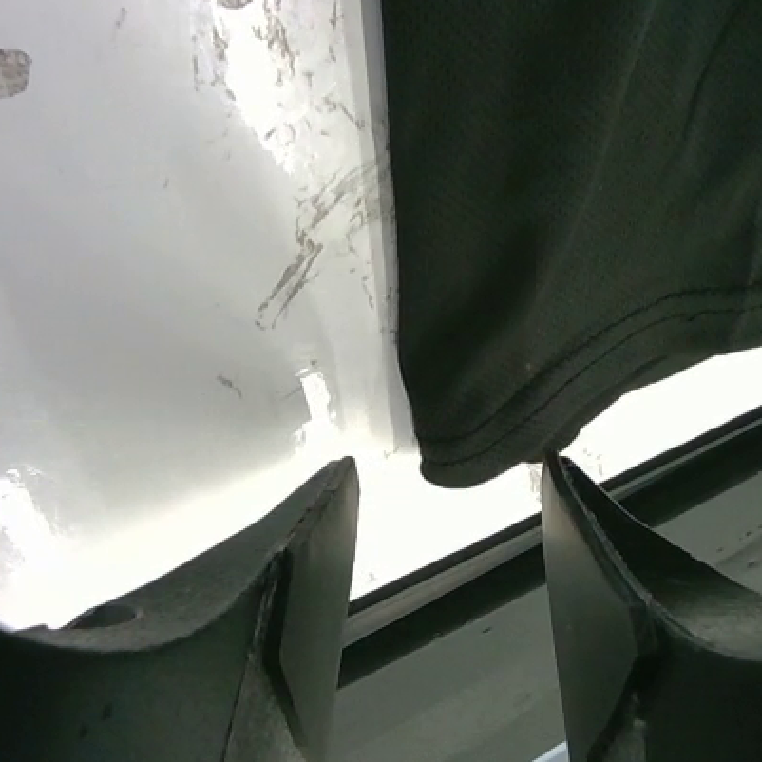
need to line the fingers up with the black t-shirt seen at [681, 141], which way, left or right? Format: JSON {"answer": "right"}
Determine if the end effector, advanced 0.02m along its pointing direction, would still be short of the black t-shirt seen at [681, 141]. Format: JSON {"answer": true}
